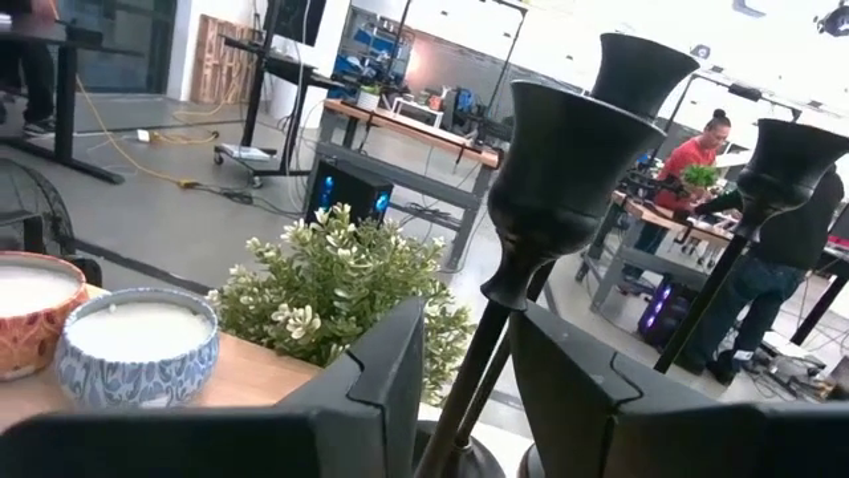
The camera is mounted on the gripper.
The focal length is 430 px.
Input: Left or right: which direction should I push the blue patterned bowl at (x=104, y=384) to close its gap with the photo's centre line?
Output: Right
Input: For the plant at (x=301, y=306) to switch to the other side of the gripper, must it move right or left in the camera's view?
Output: Right
